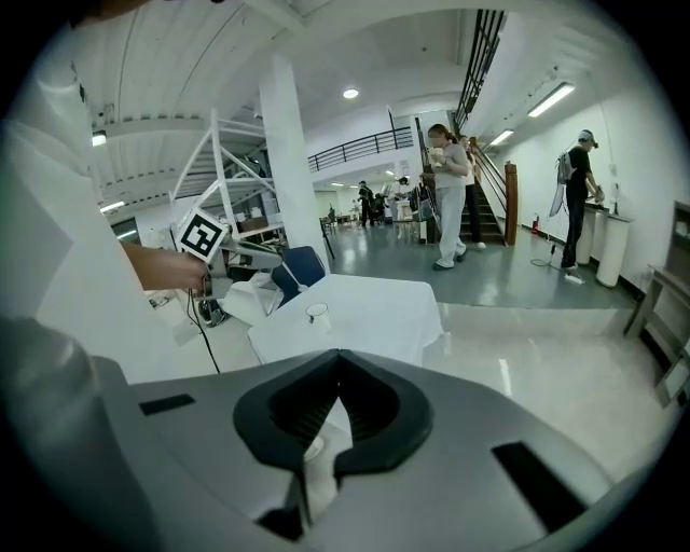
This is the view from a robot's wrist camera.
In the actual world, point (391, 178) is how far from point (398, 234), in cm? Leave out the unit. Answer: 403.6
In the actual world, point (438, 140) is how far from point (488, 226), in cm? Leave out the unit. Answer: 209.6
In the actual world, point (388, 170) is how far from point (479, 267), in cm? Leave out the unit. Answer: 583.9
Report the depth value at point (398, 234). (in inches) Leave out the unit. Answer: 134.0
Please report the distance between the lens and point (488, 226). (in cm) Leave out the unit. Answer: 236.0
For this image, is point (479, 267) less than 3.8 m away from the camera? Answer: yes
